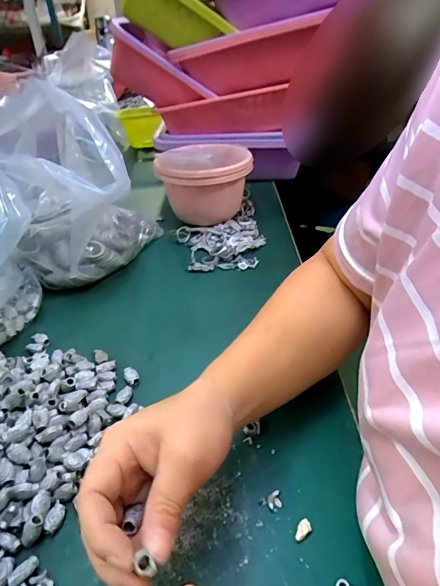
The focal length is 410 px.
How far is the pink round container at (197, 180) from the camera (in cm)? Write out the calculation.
Opposite edges: (153, 166), (253, 166)
True size: about 15.6 cm
Size in pixels = 253 - 153 = 100 px
Distance = focal length * true size / size in pixels = 410 * 15.6 / 100 = 64.0 cm
